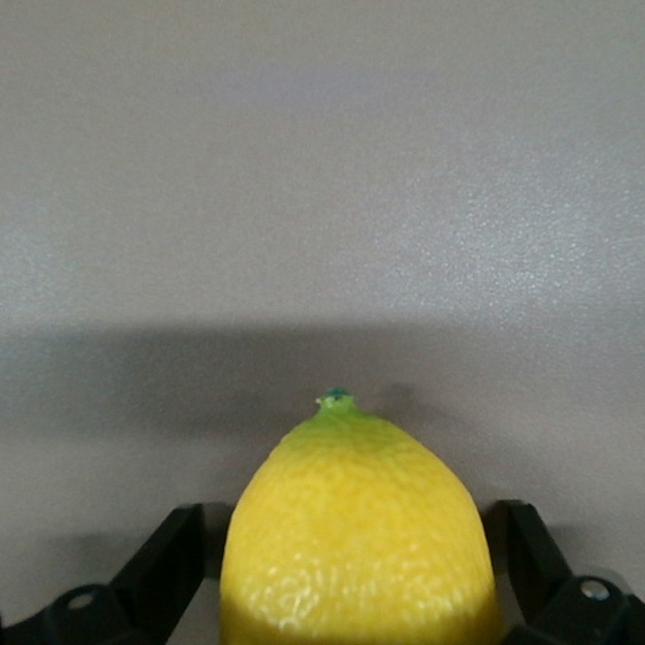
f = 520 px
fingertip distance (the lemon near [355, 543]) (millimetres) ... 67
